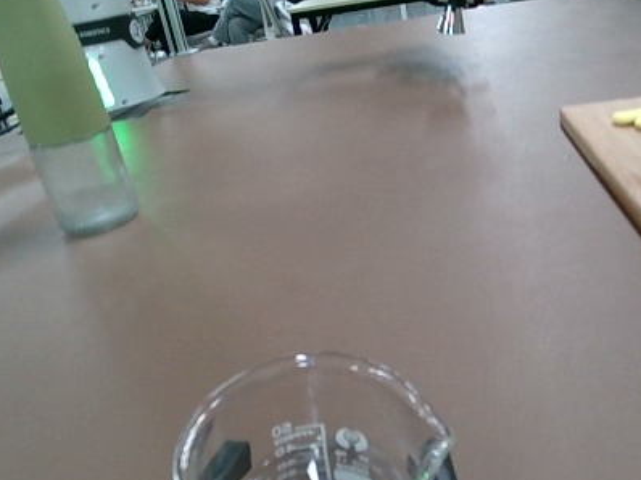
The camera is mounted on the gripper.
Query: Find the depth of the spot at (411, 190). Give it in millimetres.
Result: 527 mm
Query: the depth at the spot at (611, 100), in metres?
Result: 0.659 m
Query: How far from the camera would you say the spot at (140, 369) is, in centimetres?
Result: 36.1 cm
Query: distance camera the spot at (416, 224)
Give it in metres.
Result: 0.464 m
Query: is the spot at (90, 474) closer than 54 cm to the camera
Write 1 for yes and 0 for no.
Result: 1
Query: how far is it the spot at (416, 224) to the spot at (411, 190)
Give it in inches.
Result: 2.8 in
